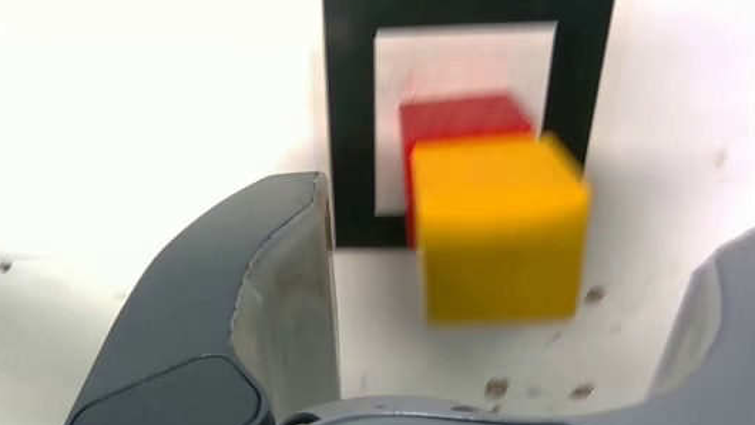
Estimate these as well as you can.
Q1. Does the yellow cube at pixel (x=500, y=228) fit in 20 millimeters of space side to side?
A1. no

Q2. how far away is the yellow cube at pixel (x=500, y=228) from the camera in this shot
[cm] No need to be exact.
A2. 13 centimeters

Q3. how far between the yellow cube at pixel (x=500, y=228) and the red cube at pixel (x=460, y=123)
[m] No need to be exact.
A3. 0.05 meters

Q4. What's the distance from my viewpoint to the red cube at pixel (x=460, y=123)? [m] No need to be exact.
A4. 0.18 meters

